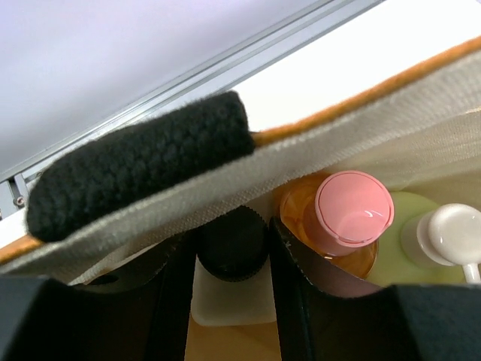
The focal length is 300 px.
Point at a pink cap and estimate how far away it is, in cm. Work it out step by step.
Position in the image: (355, 207)
Endpoints: (325, 179), (380, 234)
Span in pixels = sqrt((380 - 325)**2 + (234 - 179)**2) = 78 px
True span ~ 2.8 cm
Depth = focal length * true span / span in pixels = 300 * 2.8 / 78 = 10.8 cm
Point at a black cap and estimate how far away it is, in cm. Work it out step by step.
Position in the image: (233, 252)
Endpoints: (201, 263), (266, 231)
Span in pixels = sqrt((266 - 201)**2 + (263 - 231)**2) = 72 px
True span ~ 3.3 cm
Depth = focal length * true span / span in pixels = 300 * 3.3 / 72 = 13.8 cm
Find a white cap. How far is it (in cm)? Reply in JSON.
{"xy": [443, 237], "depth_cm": 14.0}
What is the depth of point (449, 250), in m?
0.14
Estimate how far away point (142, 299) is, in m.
0.06
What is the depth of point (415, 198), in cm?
18.0
